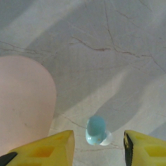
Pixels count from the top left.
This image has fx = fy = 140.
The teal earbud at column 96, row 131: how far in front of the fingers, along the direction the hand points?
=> around 0.9 centimeters
